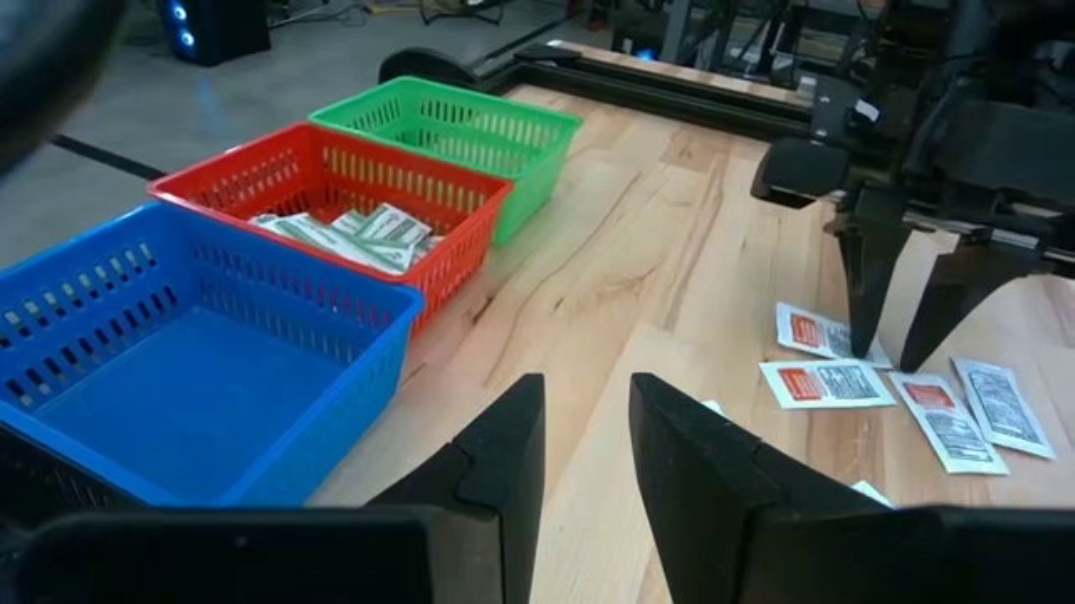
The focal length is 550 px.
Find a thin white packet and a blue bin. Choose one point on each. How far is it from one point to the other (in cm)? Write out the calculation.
Thin white packet: at (968, 455), depth ≈ 25.3 cm
Blue bin: at (204, 349), depth ≈ 25.9 cm
Gap across the image ≈ 36.6 cm
Depth gap = 25.9 - 25.3 = 0.6 cm
Distance = √(gap across the image² + depth gap²) = √(36.6² + 0.6²) = 36.6 cm
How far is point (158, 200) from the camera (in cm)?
25.8
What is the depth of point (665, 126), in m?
0.536
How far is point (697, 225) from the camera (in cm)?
39.4
